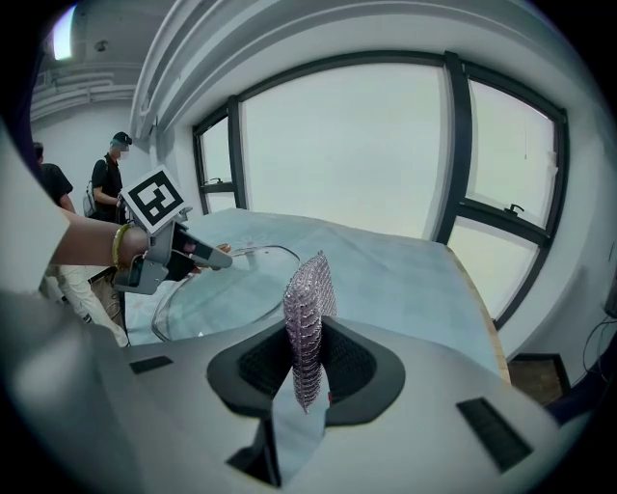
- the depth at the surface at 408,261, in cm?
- 37.6 cm
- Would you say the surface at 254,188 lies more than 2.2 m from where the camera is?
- nope
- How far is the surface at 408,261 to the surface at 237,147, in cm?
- 157.6 cm
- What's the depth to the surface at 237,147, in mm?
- 1155 mm
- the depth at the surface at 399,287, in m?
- 0.288 m
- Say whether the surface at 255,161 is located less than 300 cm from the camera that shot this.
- yep
